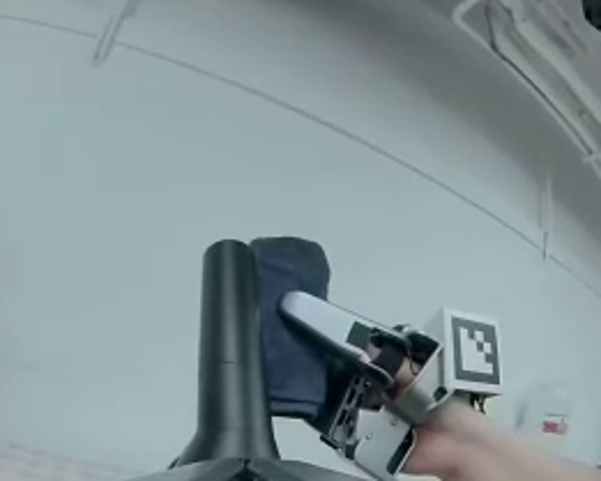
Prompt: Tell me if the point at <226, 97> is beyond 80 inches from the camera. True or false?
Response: False

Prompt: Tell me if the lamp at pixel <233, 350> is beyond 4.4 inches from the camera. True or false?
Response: True

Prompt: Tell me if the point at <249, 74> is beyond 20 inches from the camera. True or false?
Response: True

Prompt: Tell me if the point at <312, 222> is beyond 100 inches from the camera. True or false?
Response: False

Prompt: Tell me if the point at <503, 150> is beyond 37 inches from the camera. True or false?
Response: True

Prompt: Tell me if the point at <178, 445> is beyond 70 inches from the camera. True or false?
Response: False

